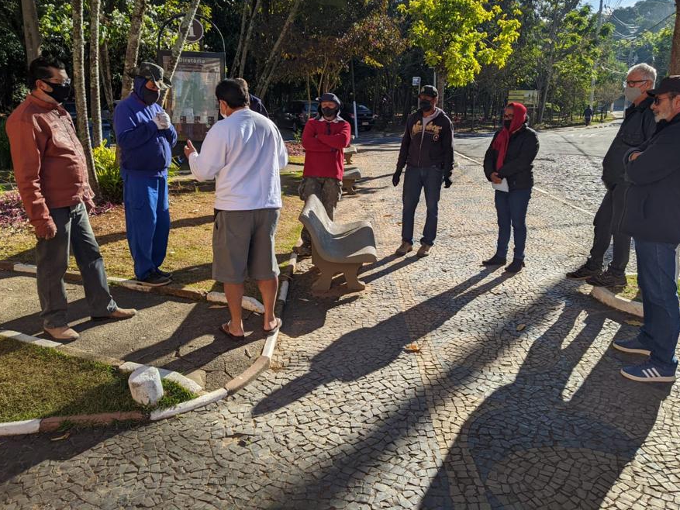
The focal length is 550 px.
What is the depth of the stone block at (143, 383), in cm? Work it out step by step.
Endpoints: (145, 365), (145, 406)
Actual size ≈ 24.5 cm
Size in pixels = 406 - 365 = 41 px
Depth = focal length * actual size / size in pixels = 550 * 24.5 / 41 = 328.7 cm
